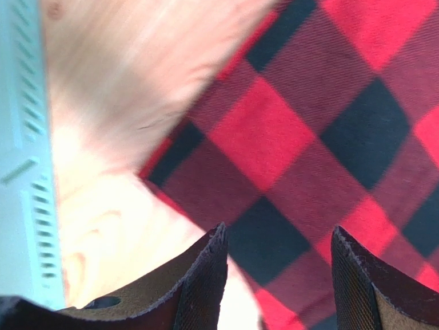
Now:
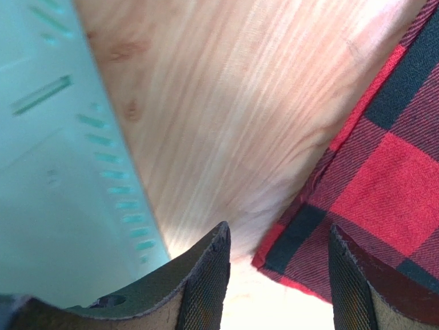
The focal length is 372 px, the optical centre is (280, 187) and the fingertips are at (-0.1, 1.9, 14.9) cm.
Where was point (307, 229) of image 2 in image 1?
[188, 150]
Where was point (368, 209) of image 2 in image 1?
[239, 143]
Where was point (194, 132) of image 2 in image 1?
[103, 43]
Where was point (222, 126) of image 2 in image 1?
[129, 44]
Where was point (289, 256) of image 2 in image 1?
[168, 172]
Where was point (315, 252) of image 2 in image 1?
[191, 173]
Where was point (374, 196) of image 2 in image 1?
[245, 131]
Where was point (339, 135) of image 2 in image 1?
[223, 71]
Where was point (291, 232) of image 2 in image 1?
[174, 151]
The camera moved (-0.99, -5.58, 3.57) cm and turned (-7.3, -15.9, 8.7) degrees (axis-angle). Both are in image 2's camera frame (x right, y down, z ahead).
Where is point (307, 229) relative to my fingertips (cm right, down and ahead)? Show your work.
Same point in image 1: (188, 150)
Lens distortion: small
Without the rotation = (188, 150) rotated by (7.3, 15.9, -8.7) degrees = (284, 110)
Shift in y = 110 − 229 = -119 px
Pixels from centre = 110 − 187 = -77 px
Depth = (focal length × move down − pixels from centre × move ahead) / shift = (372 × (-5.58) − (-77) × 3.57) / (-119) = (-2075.76 − (-274.89)) / (-119) = -1800.87 / (-119) = 15.1 cm
Right of the camera = (x − centre x) × depth / focal length = (307 − 280) × 15.1 / 372 = 1.1 cm
Down from the camera = (y − centre y) × depth / focal length = (229 − 187) × 15.1 / 372 = 1.7 cm
Offset = (right, down, depth) − fingertips = (1.1, 1.7, 15.1) − (-0.1, 1.9, 14.9) = (1.2, -0.2, 0.2) cm
Would closing now pinch that exact spot? yes
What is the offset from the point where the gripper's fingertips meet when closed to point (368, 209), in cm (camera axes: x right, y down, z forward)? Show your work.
Same point in image 1: (239, 143)
Lens distortion: small
Without the rotation = (239, 143) rotated by (7.3, 15.9, -8.7) degrees = (333, 92)
Shift in y = 92 − 209 = -117 px
Pixels from centre = 92 − 187 = -95 px
Depth = (focal length × move down − pixels from centre × move ahead) / shift = (372 × (-5.58) − (-95) × 3.57) / (-117) = (-2075.76 − (-339.15)) / (-117) = -1736.61 / (-117) = 14.8 cm
Right of the camera = (x − centre x) × depth / focal length = (368 − 280) × 14.8 / 372 = 3.5 cm
Down from the camera = (y − centre y) × depth / focal length = (209 − 187) × 14.8 / 372 = 0.9 cm
Offset = (right, down, depth) − fingertips = (3.5, 0.9, 14.8) − (-0.1, 1.9, 14.9) = (3.6, -1.0, -0.1) cm
Would closing now pinch that exact spot? maybe
